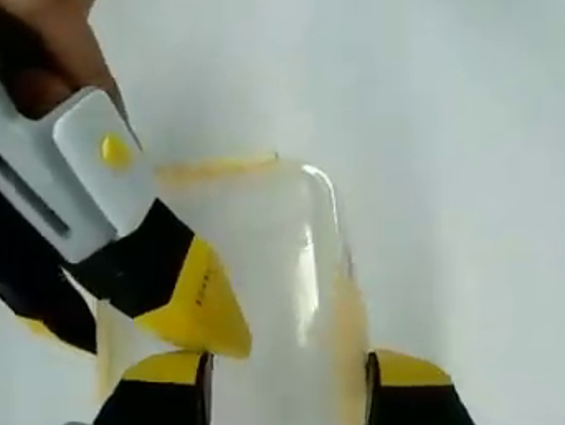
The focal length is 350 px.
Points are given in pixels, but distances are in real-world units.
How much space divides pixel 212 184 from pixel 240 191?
2.1cm

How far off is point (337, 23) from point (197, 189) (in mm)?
180

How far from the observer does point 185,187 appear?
23.8 cm

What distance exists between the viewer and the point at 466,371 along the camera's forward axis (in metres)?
0.166

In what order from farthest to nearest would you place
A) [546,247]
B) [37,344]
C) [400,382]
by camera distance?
1. [37,344]
2. [546,247]
3. [400,382]

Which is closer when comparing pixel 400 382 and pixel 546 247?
pixel 400 382

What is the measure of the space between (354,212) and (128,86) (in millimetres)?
233

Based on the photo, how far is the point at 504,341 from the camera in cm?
16.6

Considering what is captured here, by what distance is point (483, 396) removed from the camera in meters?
0.158

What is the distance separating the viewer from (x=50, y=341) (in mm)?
221

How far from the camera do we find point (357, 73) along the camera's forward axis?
0.241 meters

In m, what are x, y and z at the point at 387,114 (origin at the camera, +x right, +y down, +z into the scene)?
(0.072, -0.066, 0.225)

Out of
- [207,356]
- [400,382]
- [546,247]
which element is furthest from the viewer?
[546,247]

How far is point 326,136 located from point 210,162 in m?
0.083

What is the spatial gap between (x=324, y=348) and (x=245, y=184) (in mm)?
116

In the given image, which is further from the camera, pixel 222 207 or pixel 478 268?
pixel 222 207

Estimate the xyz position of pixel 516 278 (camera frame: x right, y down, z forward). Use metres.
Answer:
(0.141, 0.043, 0.175)

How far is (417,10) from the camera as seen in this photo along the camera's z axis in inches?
9.89

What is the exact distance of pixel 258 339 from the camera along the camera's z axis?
19.7 centimetres

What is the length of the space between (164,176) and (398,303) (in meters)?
0.181

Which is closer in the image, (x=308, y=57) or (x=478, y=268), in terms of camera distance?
(x=478, y=268)

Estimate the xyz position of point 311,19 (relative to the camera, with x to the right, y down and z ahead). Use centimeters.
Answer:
(2.5, -16.7, 26.8)

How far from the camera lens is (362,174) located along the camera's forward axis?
216 millimetres
